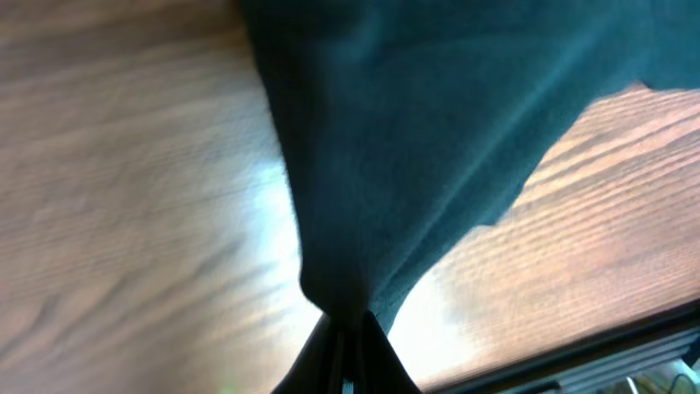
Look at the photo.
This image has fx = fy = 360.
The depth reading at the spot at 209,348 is 19.5cm.
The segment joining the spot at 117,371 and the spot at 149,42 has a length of 17.6cm.
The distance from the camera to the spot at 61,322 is 16.1cm.
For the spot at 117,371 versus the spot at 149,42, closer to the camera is the spot at 149,42.
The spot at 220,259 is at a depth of 16.0cm.
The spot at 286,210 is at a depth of 15.2cm.
